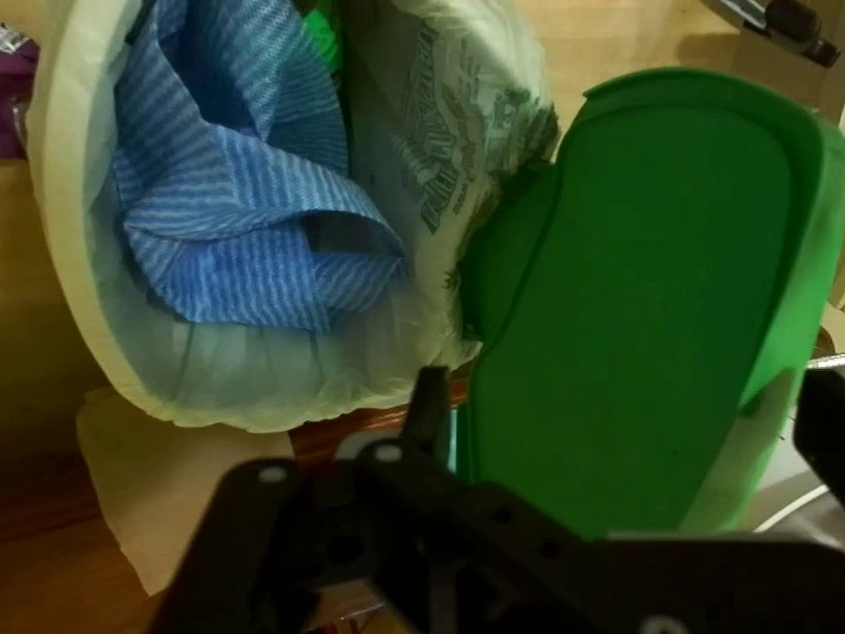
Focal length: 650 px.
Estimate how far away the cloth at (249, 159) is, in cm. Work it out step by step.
True size ~ 12.6 cm
Opposite edges: (115, 214), (342, 122)
Size in pixels = sqrt((342 - 115)**2 + (214 - 122)**2) = 245 px
Distance from the camera = focal length * true size / size in pixels = 650 * 12.6 / 245 = 33.4 cm
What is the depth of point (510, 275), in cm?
32.7
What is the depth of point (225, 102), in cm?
30.5
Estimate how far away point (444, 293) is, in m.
0.357
